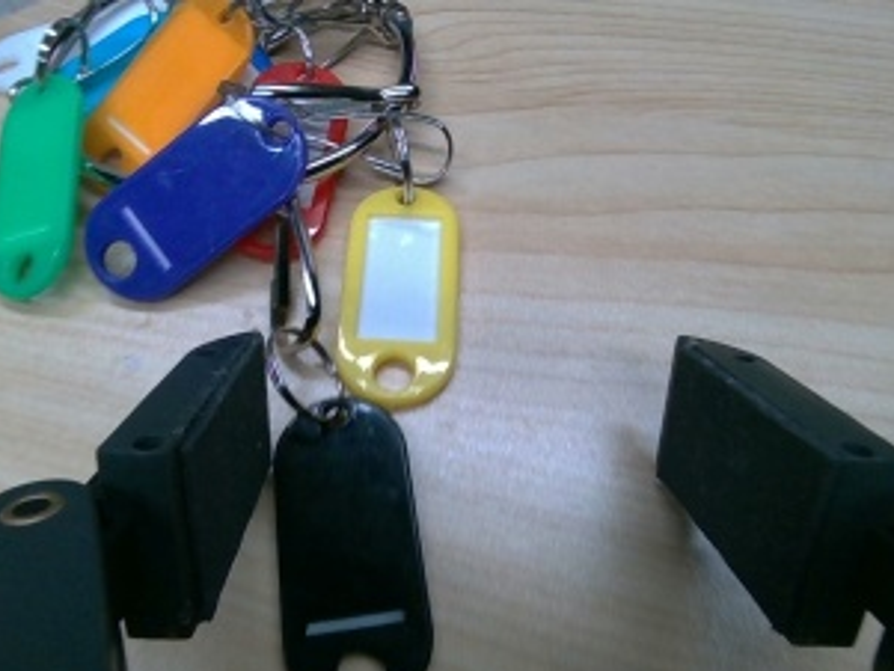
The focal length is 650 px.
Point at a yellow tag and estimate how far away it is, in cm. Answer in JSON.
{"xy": [399, 295], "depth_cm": 12.0}
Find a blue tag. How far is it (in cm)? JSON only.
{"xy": [197, 194], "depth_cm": 11.8}
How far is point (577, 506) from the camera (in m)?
0.105
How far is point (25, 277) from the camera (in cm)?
12.3
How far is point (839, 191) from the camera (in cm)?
13.6
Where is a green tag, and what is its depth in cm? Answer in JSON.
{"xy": [34, 182], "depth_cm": 12.5}
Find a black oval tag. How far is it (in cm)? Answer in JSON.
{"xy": [351, 559], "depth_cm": 9.7}
